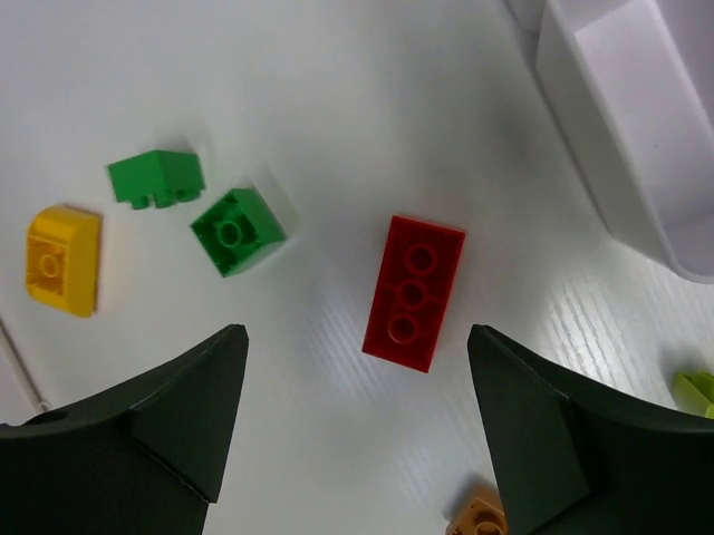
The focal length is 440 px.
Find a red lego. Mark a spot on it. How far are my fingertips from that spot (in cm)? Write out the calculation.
Where the fingertips would meet: pixel (356, 336), depth ≈ 14.9 cm
Red lego: pixel (422, 251), depth ≈ 18.7 cm
Forward = object depth − fingertip depth = 18.7 − 14.9 = 3.8 cm
Right of the fingertips ≈ 2.7 cm
Down from the fingertips ≈ -3.1 cm
Straight-line distance = √(forward² + right² + down²) = √(3.8² + 2.7² + (-3.1)²) = 5.6 cm
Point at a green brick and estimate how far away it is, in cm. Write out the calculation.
Pixel: (239, 231)
Edges: (205, 251), (268, 209)
Apparent span = √((268 − 205)² + (251 − 209)²) = 76 px
True span ≈ 3.7 cm
Distance = focal length × true span / apparent span = 440 × 3.7 / 76 = 21.4 cm
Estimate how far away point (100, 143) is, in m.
0.25
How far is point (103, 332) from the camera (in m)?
0.27
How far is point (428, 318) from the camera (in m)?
0.19
